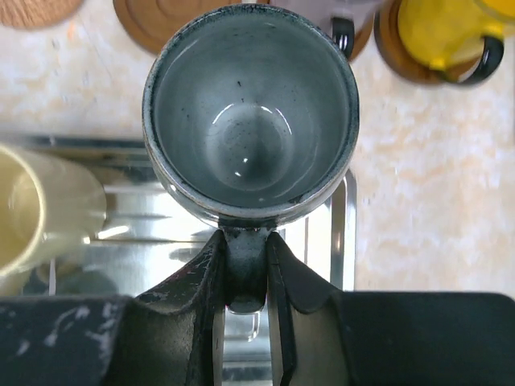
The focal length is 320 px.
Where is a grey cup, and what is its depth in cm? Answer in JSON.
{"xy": [251, 108], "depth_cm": 14.8}
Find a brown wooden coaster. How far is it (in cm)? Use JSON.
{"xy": [18, 14], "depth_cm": 26.0}
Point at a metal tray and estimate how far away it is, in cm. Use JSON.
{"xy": [149, 237], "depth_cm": 27.3}
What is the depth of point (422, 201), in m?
0.30
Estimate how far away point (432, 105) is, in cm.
30.5
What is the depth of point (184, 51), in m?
0.12
